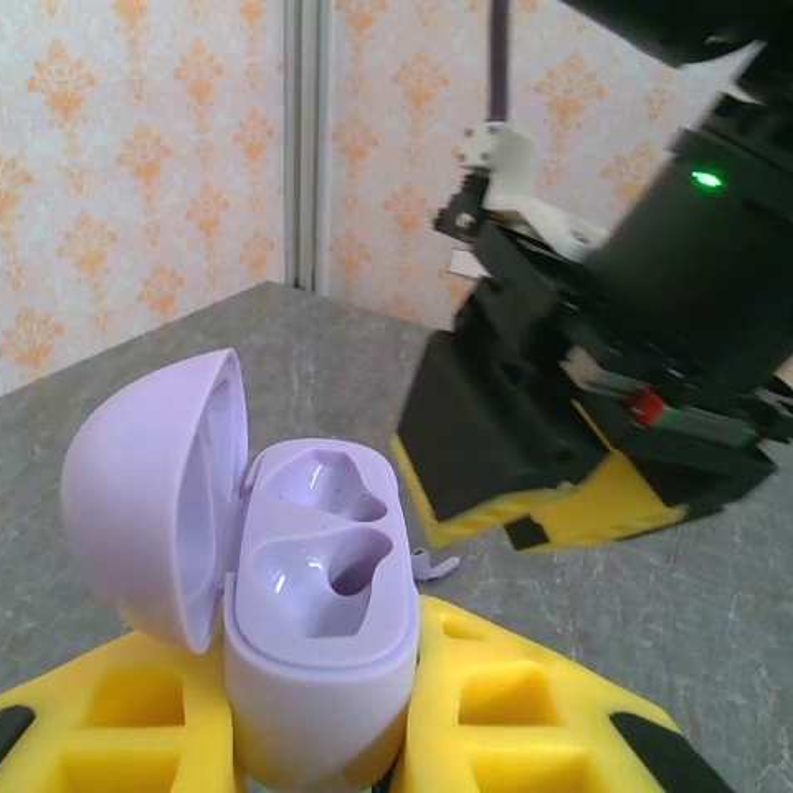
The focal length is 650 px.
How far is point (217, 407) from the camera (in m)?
0.085
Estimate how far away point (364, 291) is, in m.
0.758
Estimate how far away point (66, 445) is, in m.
0.464
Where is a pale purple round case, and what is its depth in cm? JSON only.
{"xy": [298, 537], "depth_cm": 7.5}
